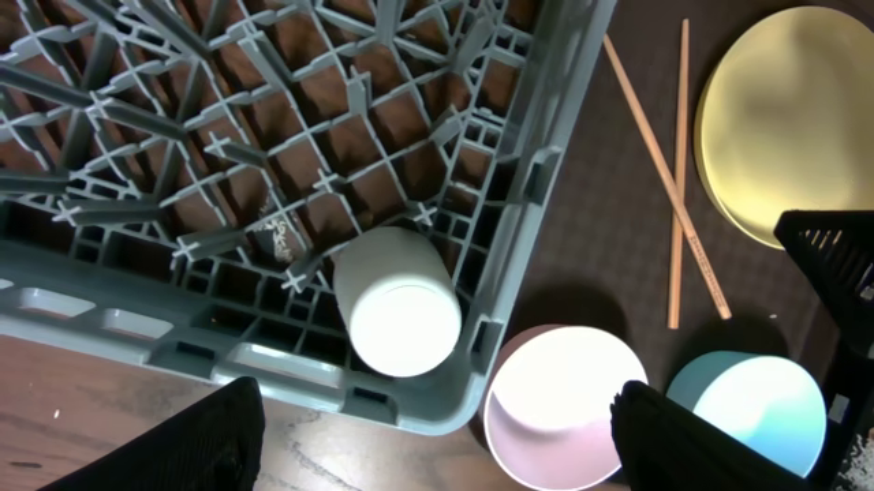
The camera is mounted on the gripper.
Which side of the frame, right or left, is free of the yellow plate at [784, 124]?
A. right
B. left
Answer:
B. left
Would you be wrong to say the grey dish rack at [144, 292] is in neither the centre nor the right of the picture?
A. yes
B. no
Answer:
B. no
